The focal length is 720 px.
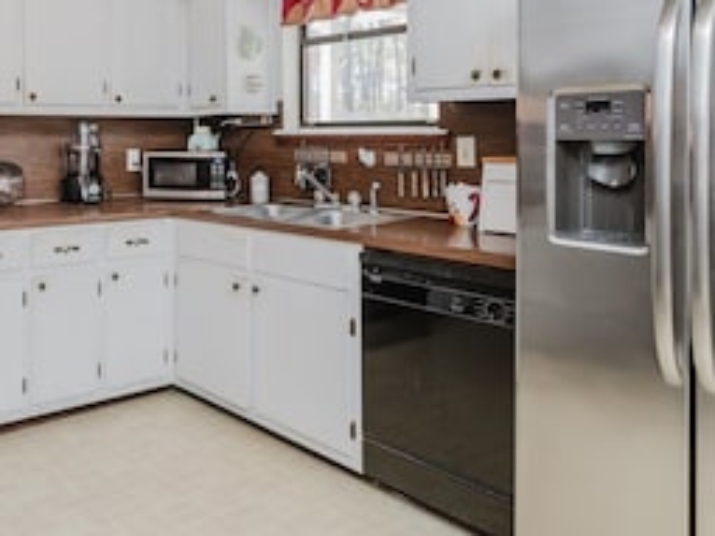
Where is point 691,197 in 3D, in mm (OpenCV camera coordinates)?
(668, -171, 1775)

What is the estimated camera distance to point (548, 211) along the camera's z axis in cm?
204

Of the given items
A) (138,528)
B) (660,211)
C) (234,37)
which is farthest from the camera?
(234,37)

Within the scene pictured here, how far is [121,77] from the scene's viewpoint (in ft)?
11.8

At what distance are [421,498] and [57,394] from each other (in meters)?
1.56

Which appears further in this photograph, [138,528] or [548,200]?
[138,528]

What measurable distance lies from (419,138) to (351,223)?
473 millimetres

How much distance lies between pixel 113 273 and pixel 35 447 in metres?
0.82

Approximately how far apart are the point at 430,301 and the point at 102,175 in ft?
6.88

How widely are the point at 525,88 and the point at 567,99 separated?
113 mm

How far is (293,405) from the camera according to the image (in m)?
3.07

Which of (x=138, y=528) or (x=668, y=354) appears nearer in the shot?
(x=668, y=354)

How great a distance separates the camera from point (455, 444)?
103 inches

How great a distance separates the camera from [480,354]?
2.47m

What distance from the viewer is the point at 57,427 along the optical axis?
10.2 ft

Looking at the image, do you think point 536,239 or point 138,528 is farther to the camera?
point 138,528

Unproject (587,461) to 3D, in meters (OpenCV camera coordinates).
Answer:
(0.52, 0.45, 2.10)

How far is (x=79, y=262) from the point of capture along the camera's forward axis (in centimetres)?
310

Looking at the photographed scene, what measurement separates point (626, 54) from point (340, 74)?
2039mm

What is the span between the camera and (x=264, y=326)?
123 inches

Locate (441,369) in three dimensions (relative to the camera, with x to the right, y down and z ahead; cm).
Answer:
(23, 31, 258)

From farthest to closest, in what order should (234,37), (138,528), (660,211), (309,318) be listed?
1. (234,37)
2. (309,318)
3. (138,528)
4. (660,211)

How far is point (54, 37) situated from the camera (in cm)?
326
